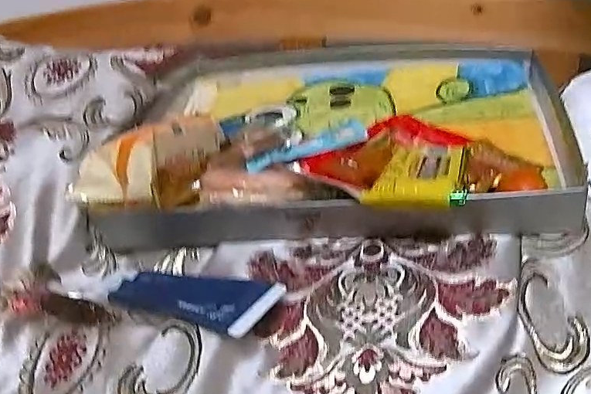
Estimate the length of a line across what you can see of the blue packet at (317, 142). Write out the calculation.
True span ≈ 9.1 cm
Opposite edges: (246, 164), (366, 128)
Apparent span = √((366 - 246)² + (164 - 128)²) = 125 px
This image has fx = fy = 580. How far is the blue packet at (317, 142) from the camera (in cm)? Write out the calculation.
Distance from the camera = focal length · true span / apparent span = 580 · 9.1 / 125 = 42.2 cm
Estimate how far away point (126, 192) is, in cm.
34.3
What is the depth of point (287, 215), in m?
0.365
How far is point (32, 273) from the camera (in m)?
0.356
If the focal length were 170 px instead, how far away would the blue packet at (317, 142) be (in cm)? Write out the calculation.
Distance from the camera = focal length · true span / apparent span = 170 · 9.1 / 125 = 12.4 cm
